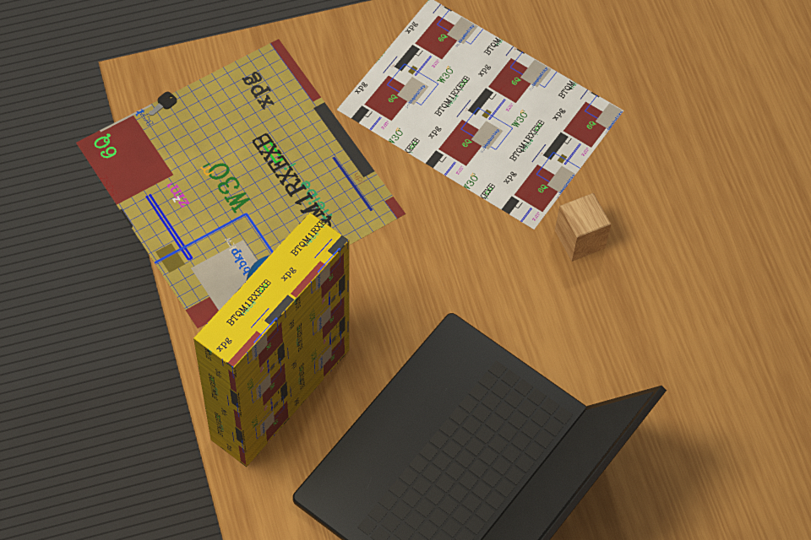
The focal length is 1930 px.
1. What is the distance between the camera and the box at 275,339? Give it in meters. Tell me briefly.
The box at 275,339 sits about 2.03 m away.
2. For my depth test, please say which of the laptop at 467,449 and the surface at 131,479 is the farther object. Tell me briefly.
Probably the surface at 131,479.
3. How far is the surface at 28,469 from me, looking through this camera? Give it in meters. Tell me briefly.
Depth: 2.88 m.
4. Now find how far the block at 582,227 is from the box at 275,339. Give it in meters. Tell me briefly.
It comes to 0.46 m.
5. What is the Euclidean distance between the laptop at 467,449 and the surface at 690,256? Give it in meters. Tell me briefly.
0.38 m
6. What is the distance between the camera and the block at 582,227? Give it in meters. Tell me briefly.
2.30 m from the camera.
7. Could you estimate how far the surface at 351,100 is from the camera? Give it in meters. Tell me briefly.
That's 2.45 m.
